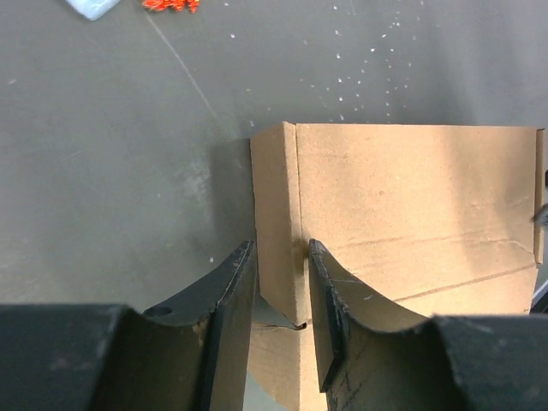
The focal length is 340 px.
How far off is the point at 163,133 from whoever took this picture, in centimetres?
16.5 cm
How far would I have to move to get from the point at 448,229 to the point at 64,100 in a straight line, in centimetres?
20.2 cm
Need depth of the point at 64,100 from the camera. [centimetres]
14.6 cm
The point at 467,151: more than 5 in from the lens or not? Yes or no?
Yes
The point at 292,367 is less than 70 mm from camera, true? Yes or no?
No
